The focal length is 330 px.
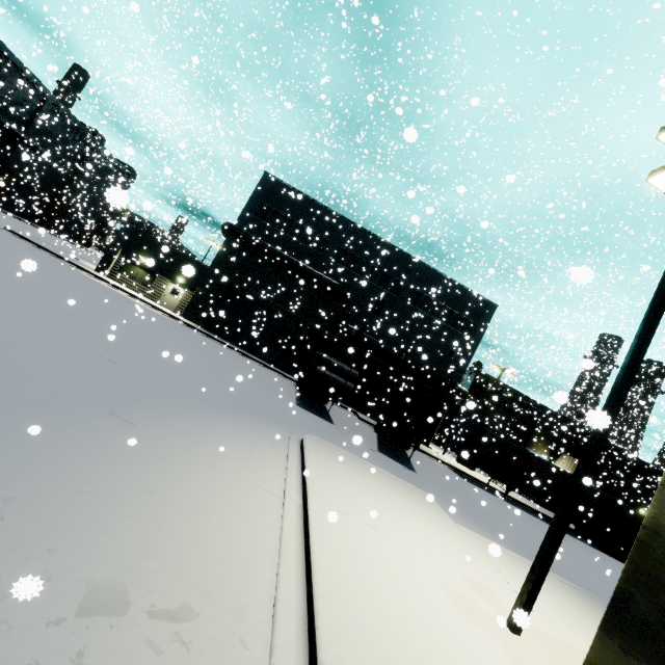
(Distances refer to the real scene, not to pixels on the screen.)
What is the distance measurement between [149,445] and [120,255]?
28389mm

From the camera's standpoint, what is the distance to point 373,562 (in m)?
5.45

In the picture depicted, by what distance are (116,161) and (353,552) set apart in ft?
232

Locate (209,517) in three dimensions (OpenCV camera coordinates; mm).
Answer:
(-1792, 2700, 4840)

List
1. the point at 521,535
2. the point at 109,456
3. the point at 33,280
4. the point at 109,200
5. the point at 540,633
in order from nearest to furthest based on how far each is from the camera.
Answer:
1. the point at 109,200
2. the point at 109,456
3. the point at 540,633
4. the point at 33,280
5. the point at 521,535

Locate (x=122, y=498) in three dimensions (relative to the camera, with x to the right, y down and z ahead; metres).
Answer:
(-2.72, 2.14, 4.30)

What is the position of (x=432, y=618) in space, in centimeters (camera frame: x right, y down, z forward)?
(145, 413, 479)

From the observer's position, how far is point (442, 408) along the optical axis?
55.8 feet

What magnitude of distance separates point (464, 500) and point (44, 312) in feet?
62.3

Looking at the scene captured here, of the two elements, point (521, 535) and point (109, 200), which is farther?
point (521, 535)

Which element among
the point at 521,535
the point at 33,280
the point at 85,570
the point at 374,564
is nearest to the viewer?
the point at 85,570

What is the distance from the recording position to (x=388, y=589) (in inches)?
193

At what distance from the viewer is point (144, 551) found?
3.70 metres

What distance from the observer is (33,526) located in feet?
10.8

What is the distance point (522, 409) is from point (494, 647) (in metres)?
44.1

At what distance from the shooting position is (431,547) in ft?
24.5

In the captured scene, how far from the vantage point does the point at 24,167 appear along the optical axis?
4369 centimetres

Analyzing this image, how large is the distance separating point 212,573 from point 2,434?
3.24 m

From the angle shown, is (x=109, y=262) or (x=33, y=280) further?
(x=109, y=262)

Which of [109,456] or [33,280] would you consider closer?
[109,456]

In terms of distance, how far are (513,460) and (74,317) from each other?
27.5m

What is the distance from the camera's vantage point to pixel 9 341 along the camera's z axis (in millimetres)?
7094

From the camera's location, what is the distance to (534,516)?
79.8 ft
